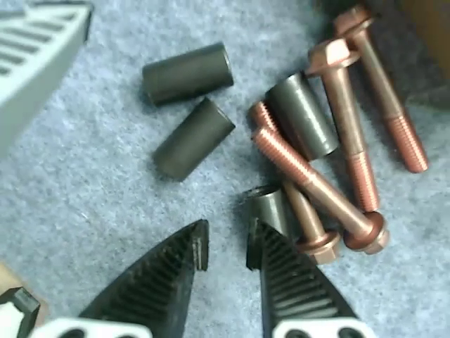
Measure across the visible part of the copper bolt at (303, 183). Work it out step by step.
True size ≈ 6.8 cm
Endpoints: (259, 149), (384, 246)
Apparent size = √((384 − 259)² + (246 − 149)²) = 158 px
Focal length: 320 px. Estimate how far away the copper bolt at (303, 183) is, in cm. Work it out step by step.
Depth = focal length × true size / apparent size = 320 × 6.8 / 158 = 13.8 cm
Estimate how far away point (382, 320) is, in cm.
15.6
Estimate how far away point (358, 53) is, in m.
0.12
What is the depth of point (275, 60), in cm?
13.5
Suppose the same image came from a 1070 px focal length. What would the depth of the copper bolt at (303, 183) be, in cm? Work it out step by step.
Depth = focal length × true size / apparent size = 1070 × 6.8 / 158 = 46.1 cm
